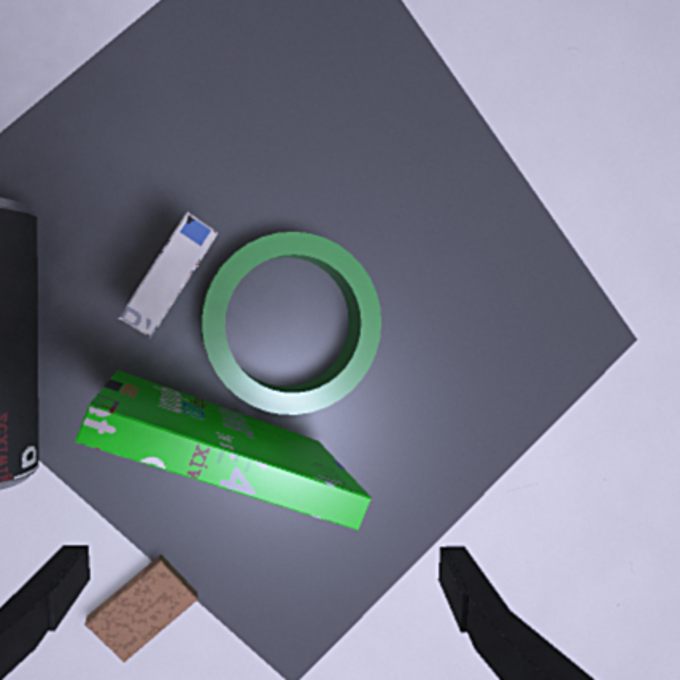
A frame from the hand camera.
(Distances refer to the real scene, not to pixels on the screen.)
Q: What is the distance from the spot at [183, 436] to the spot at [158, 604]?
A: 14.9 cm
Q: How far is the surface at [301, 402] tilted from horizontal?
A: 0°
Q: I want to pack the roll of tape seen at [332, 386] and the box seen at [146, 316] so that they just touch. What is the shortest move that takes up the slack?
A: 1.1 cm
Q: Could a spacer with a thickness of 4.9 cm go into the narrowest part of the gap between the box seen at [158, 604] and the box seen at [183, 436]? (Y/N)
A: Y
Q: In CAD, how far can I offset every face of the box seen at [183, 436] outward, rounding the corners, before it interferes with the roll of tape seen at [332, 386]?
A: 1.0 cm
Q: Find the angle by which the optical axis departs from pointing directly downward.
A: 17°
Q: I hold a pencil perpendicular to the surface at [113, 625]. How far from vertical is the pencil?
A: 0°
